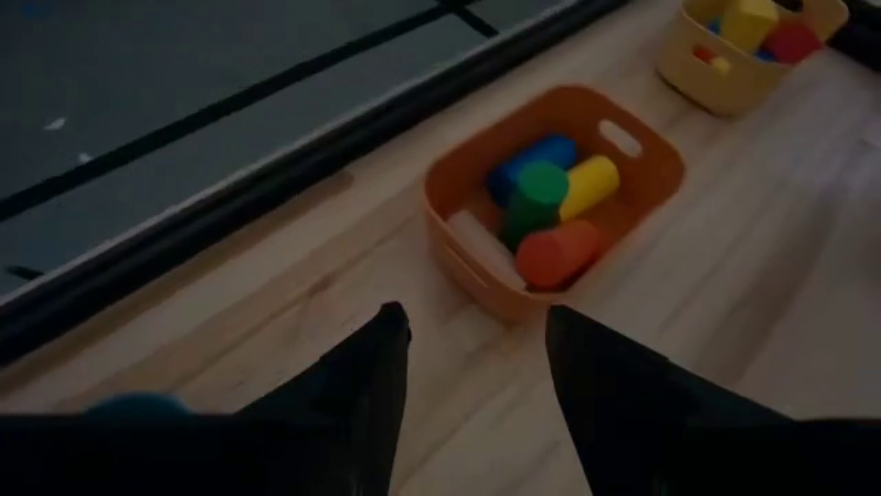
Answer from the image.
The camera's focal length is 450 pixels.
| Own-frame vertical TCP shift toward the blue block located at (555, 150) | Up |
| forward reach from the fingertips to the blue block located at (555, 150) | 21 centimetres |
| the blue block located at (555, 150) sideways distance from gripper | Right 6 centimetres |
